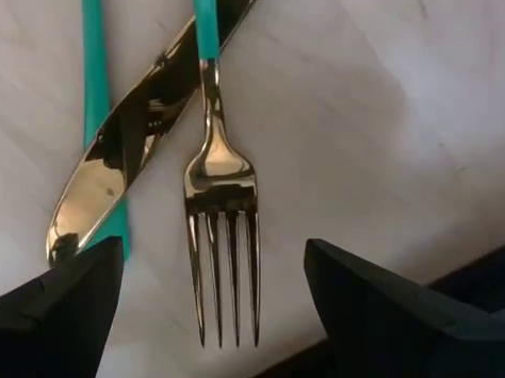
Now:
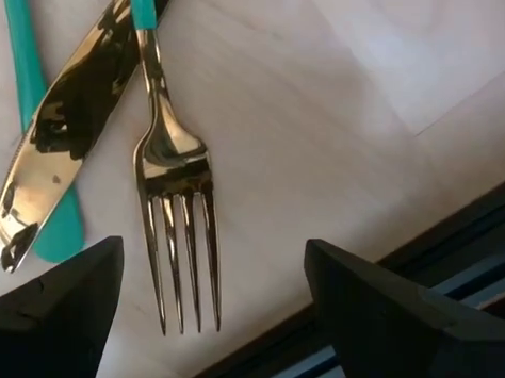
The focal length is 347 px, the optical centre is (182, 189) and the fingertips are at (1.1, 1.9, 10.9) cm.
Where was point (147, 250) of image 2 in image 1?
[190, 264]
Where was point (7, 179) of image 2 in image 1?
[64, 191]
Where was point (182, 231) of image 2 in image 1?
[224, 248]
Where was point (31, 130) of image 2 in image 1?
[90, 148]
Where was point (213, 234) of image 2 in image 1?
[254, 253]
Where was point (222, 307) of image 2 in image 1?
[260, 324]
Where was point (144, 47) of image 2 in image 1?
[204, 72]
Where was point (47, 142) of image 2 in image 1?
[105, 158]
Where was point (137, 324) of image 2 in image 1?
[174, 337]
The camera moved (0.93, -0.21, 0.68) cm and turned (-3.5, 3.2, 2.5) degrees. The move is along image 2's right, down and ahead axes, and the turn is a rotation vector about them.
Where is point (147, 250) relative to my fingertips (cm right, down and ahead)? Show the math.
In image 1: (190, 264)
Lens distortion: small
Without the rotation = (190, 264) rotated by (3.5, -3.2, -2.5) degrees = (173, 242)
Parallax in x = 173 - 147 = 26 px
Pixels from centre = 173 - 182 = -9 px
Depth = (focal length * move right - pixels from centre * move ahead) / parallax = (347 * 0.93 - (-9) * 0.68) / 26 = (322.71 - (-6.12)) / 26 = 328.83 / 26 = 12.6 cm
Right of the camera = (x - centre x) * depth / focal length = (147 - 182) * 12.6 / 347 = -1.3 cm
Down from the camera = (y - centre y) * depth / focal length = (250 - 189) * 12.6 / 347 = 2.2 cm
From the fingertips = (right, down, depth) - fingertips = (-1.3, 2.2, 12.6) - (1.1, 1.9, 10.9) = (-2.4, 0.3, 1.7) cm
Is that point where the fingertips would close? no
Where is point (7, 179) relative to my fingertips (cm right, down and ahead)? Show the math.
In image 1: (64, 191)
Lens distortion: small
Without the rotation = (64, 191) rotated by (3.5, -3.2, -2.5) degrees = (42, 175)
Parallax in x = 42 - 7 = 35 px
Pixels from centre = 42 - 182 = -140 px
Depth = (focal length * move right - pixels from centre * move ahead) / parallax = (347 * 0.93 - (-140) * 0.68) / 35 = (322.71 - (-95.2)) / 35 = 417.91 / 35 = 11.9 cm
Right of the camera = (x - centre x) * depth / focal length = (7 - 182) * 11.9 / 347 = -6.0 cm
Down from the camera = (y - centre y) * depth / focal length = (179 - 189) * 11.9 / 347 = -0.3 cm
From the fingertips = (right, down, depth) - fingertips = (-6.0, -0.3, 11.9) - (1.1, 1.9, 10.9) = (-7.1, -2.2, 1.0) cm
Is that point where the fingertips would close? no
